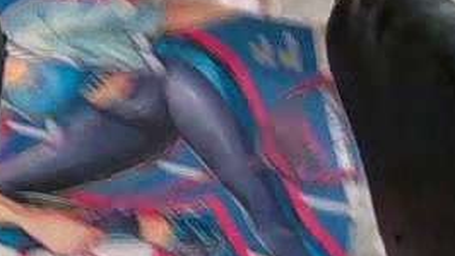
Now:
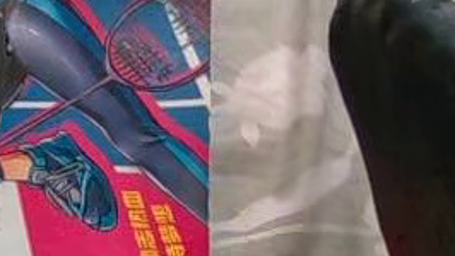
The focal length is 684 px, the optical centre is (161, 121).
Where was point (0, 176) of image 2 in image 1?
[138, 236]
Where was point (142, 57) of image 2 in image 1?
[295, 146]
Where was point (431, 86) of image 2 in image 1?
on the gripper
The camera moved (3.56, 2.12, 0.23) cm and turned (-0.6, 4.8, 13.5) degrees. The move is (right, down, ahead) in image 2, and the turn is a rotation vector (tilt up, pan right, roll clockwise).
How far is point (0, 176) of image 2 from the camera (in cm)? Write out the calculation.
In image 1: (138, 236)
Lens distortion: small
Corrected for the turn = (138, 236) rotated by (0.6, -4.8, -13.5) degrees = (108, 238)
Parallax in x = 108 − 0 = 108 px
Pixels from centre = 108 − 161 = -53 px
Depth = (focal length × move right − pixels from centre × move ahead) ÷ parallax = (684 × 3.56 − (-53) × 0.23) ÷ 108 = (2435.04 − (-12.19)) ÷ 108 = 2447.23 ÷ 108 = 22.7 cm
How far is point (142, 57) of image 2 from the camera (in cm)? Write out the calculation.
In image 1: (295, 146)
Lens distortion: small
Corrected for the turn = (295, 146) rotated by (0.6, -4.8, -13.5) degrees = (238, 114)
Parallax in x = 238 − 142 = 96 px
Pixels from centre = 238 − 161 = 77 px
Depth = (focal length × move right − pixels from centre × move ahead) ÷ parallax = (684 × 3.56 − 77 × 0.23) ÷ 96 = (2435.04 − 17.71) ÷ 96 = 2417.33 ÷ 96 = 25.2 cm
